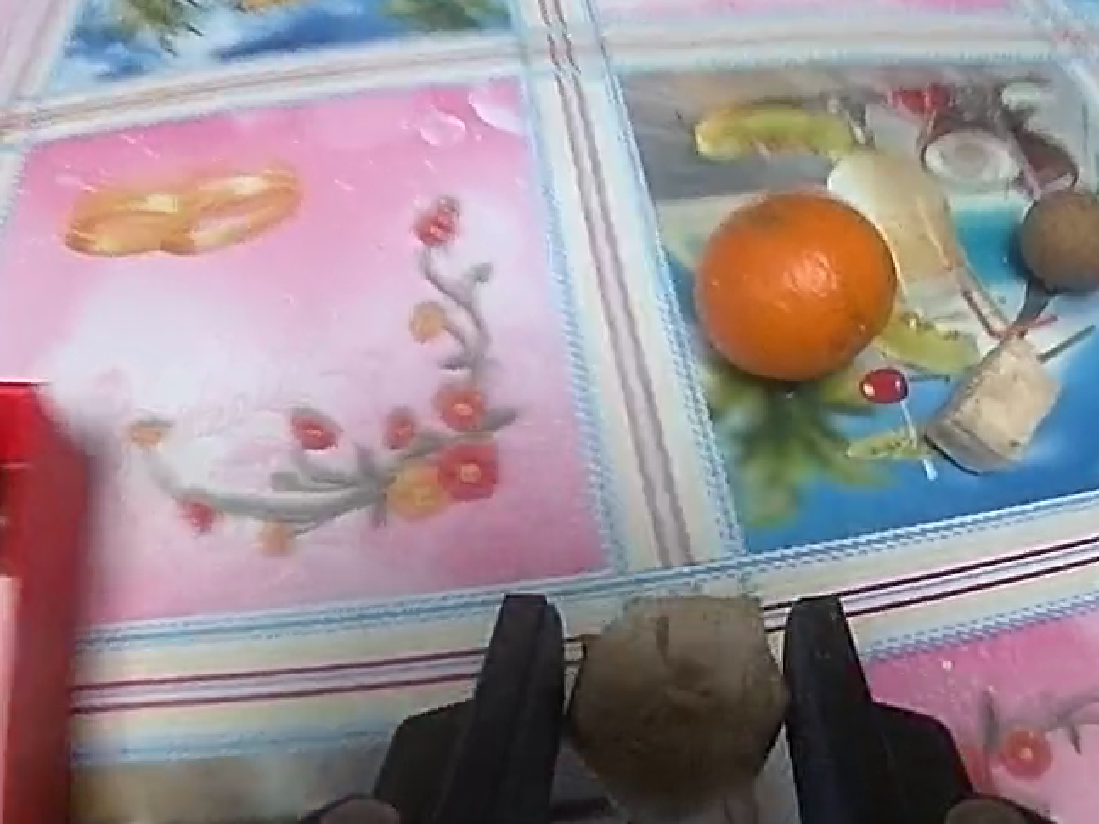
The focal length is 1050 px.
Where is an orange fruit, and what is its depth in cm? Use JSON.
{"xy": [800, 284], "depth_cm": 17.5}
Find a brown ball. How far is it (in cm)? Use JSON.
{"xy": [1074, 245], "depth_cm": 20.3}
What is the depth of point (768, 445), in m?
0.19
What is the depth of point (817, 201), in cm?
18.4
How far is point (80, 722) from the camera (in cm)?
14.1
